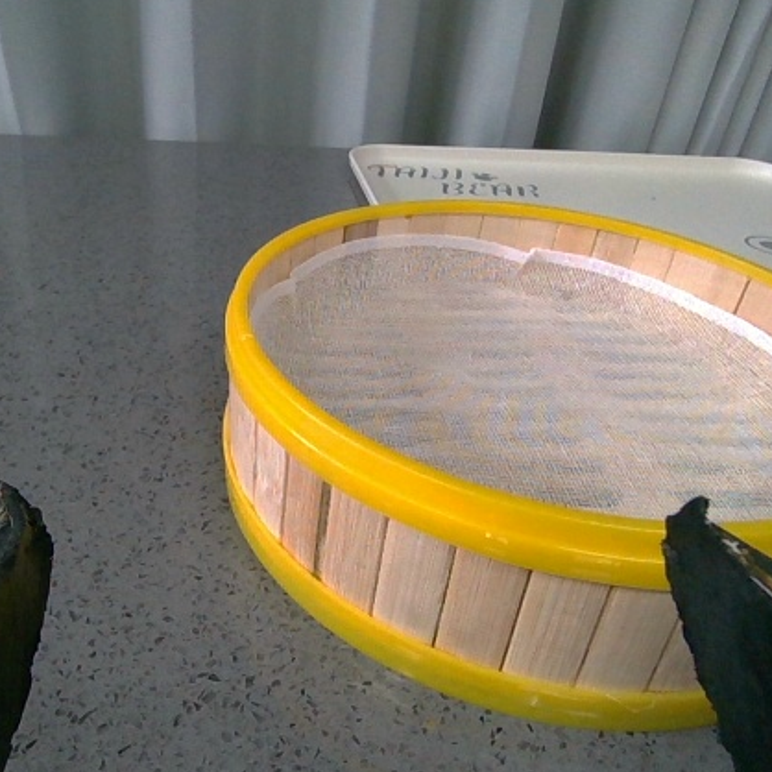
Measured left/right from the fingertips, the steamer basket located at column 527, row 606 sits 4.9 centimetres to the right.
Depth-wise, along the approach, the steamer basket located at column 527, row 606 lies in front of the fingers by 4.8 centimetres.
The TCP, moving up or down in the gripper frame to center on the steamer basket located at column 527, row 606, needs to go 6.5 centimetres down.
